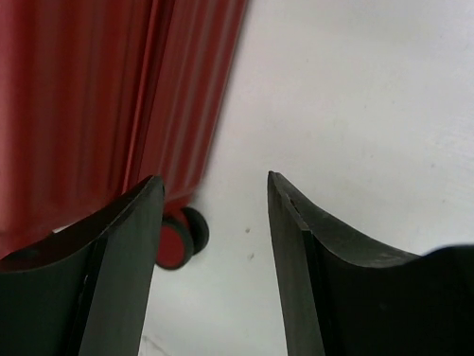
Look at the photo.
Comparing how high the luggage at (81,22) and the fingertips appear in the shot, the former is higher.
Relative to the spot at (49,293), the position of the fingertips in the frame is higher.
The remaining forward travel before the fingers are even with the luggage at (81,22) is 113mm.
